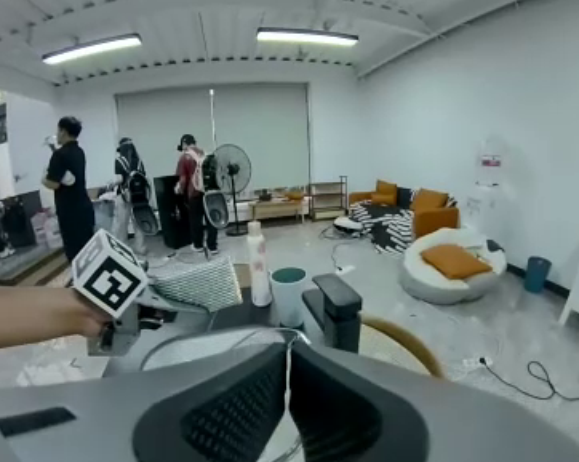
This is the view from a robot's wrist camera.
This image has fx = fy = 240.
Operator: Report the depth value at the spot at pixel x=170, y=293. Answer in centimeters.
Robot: 34.2 cm
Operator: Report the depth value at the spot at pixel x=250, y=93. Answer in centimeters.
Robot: 383.9 cm
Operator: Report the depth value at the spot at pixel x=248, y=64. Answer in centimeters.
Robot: 357.7 cm
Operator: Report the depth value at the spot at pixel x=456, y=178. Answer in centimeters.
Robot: 252.9 cm
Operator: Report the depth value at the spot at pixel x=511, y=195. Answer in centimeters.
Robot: 187.0 cm
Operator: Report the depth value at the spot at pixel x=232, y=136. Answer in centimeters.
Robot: 400.1 cm
